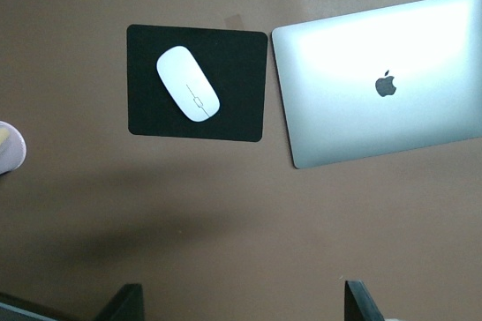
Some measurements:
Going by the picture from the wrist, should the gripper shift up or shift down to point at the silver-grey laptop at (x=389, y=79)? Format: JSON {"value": "up"}
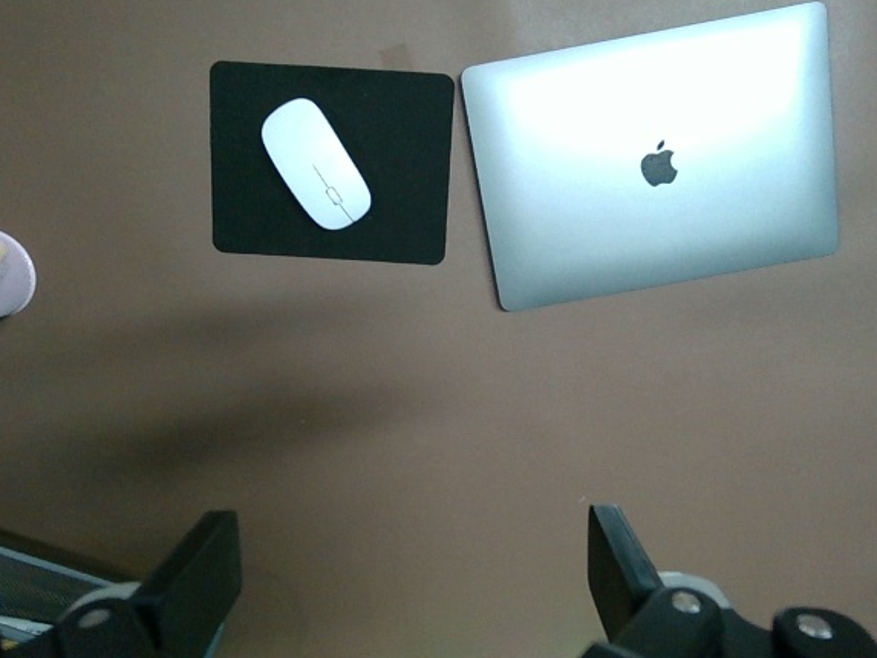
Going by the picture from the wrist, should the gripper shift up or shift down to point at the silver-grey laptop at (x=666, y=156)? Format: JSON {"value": "up"}
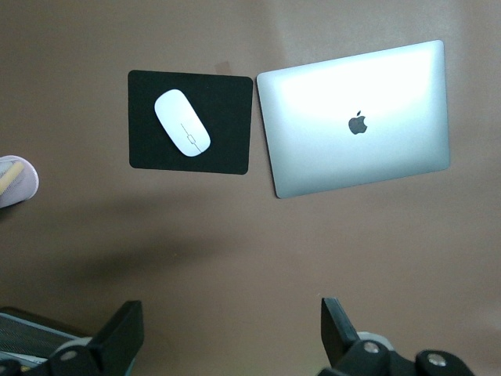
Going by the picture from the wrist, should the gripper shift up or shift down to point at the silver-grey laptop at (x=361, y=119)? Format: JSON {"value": "up"}
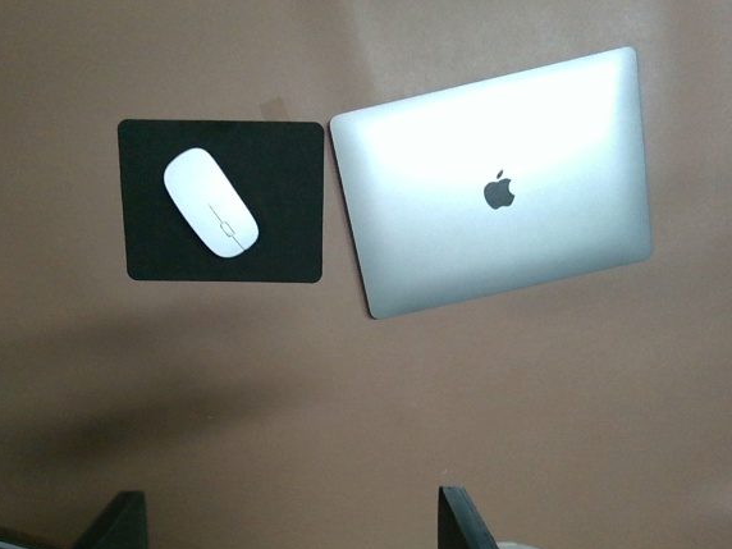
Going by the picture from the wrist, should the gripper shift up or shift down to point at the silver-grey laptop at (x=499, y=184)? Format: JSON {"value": "up"}
